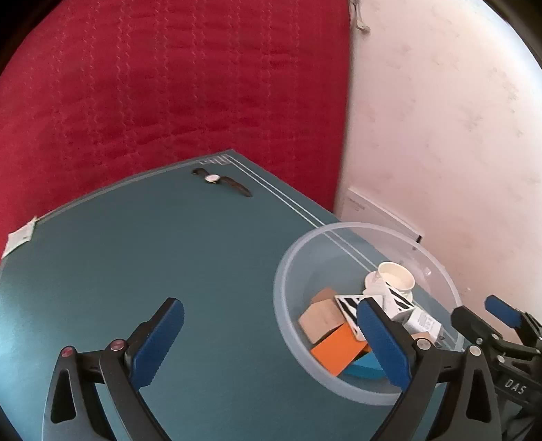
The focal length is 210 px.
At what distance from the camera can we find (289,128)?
0.67 m

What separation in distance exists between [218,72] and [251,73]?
97 mm

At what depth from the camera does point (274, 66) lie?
1.719 feet

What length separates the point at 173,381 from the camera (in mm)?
130

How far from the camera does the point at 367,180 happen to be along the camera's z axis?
32.31 inches

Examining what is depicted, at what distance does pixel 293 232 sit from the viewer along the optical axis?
304 mm

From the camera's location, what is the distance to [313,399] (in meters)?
0.13

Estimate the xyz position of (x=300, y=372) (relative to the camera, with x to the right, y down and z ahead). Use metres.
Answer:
(0.025, 0.129, 0.147)

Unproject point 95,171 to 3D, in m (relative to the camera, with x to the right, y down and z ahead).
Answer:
(-0.461, -0.141, 0.408)

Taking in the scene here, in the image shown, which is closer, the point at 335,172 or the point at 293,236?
the point at 293,236

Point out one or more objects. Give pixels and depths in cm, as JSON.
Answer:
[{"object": "teal counter", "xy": [133, 253], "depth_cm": 25.3}, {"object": "wristwatch", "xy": [220, 179], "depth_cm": 41.7}]

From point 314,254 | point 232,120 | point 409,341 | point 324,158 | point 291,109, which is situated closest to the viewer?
point 409,341

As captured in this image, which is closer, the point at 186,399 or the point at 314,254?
the point at 186,399

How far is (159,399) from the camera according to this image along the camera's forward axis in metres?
0.11

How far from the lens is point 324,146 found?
78.7 cm

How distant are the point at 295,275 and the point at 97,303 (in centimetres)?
24.2

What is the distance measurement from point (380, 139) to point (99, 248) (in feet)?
2.94

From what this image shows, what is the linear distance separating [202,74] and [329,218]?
0.48m
